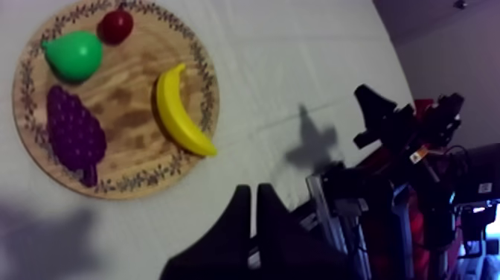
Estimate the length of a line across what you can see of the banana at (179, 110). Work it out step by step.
Physical size: about 13.3 cm
Edge pixels: (165, 71), (195, 152)
Size in pixels = sqrt((195 - 165)^2 + (152 - 71)^2) = 86 px
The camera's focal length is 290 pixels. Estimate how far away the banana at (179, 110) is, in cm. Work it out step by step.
Depth = focal length * physical size / size in pixels = 290 * 13.3 / 86 = 44.8 cm
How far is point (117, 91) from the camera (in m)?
0.40
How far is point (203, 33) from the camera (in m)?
0.51
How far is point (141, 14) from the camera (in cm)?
43.9
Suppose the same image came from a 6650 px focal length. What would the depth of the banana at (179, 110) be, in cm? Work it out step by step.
Depth = focal length * physical size / size in pixels = 6650 * 13.3 / 86 = 1028.4 cm
